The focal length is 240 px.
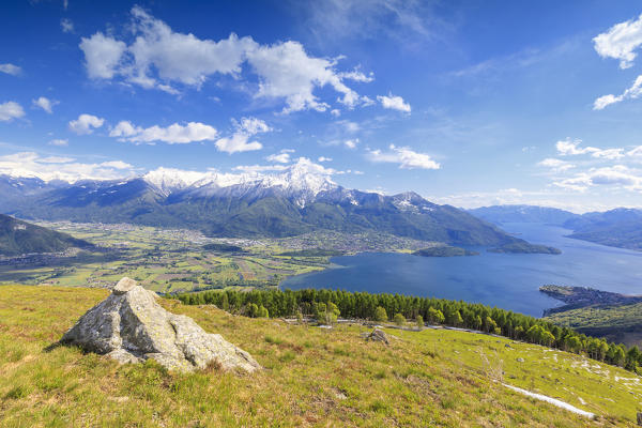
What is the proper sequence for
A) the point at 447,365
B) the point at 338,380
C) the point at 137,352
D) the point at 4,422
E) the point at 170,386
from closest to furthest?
the point at 4,422 → the point at 170,386 → the point at 137,352 → the point at 338,380 → the point at 447,365

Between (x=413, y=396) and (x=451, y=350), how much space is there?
5552cm

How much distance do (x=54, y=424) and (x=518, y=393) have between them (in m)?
27.5

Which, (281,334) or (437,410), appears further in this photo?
(281,334)

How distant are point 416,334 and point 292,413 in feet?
244

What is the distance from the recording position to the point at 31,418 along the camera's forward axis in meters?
7.21

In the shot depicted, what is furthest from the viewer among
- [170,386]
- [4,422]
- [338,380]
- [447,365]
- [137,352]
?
[447,365]

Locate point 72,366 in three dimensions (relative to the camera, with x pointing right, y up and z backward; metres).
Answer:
(-10.97, -6.72, -10.66)

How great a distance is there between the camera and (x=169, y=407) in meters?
9.22

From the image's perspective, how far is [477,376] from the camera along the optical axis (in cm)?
2123

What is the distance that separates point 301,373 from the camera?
15617mm

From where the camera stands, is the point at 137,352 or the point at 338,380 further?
the point at 338,380

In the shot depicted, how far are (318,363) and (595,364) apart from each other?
89.7 metres

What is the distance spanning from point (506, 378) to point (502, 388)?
33.0 metres

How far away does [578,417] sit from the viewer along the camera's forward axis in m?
17.3

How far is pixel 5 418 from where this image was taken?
7020 mm

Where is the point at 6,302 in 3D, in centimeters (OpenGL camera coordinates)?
(-3406, -957, -2623)

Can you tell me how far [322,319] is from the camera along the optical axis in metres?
71.0

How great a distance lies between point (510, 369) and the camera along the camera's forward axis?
50438 millimetres

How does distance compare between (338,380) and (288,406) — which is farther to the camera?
(338,380)

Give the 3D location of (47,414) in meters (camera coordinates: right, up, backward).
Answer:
(-8.55, -6.27, -7.56)

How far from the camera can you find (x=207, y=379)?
1154 cm

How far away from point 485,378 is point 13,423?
28.7 m
